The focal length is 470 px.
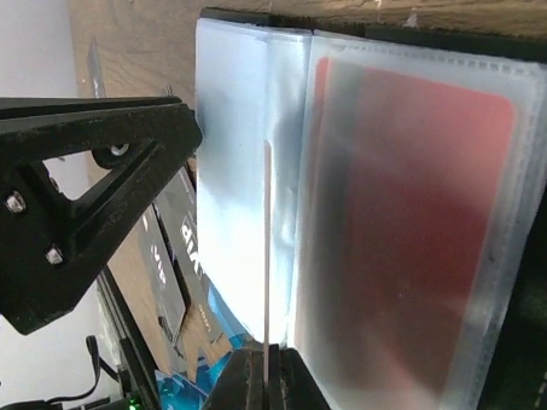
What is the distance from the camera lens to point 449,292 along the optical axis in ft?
0.28

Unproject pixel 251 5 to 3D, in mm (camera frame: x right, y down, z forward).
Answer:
(-7, -64, 150)

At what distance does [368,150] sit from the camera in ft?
0.32

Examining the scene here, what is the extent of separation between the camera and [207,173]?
174 millimetres

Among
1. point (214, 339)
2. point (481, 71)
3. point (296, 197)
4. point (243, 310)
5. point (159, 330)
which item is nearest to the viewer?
point (481, 71)

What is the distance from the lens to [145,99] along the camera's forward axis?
0.545 ft

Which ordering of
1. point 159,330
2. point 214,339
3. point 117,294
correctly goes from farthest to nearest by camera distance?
point 117,294, point 159,330, point 214,339

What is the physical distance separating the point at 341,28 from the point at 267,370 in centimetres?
8.0

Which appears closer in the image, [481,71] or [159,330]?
[481,71]

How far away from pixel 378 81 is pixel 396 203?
0.96 inches

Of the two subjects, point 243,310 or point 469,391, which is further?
point 243,310

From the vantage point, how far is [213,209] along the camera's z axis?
0.572 feet

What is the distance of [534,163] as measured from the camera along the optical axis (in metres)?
0.07

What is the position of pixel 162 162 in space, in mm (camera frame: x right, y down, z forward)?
(-39, -15, 162)

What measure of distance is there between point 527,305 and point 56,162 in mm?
610

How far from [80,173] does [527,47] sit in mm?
614

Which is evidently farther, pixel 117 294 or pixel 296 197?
pixel 117 294

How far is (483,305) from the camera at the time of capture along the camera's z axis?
79 millimetres

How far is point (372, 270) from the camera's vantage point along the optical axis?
103mm

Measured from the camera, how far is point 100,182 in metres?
0.18

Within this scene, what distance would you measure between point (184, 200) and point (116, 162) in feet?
0.22

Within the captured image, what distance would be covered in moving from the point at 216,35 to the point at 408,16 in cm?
7.3

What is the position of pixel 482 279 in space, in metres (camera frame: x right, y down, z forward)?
(0.035, 0.012, 0.079)
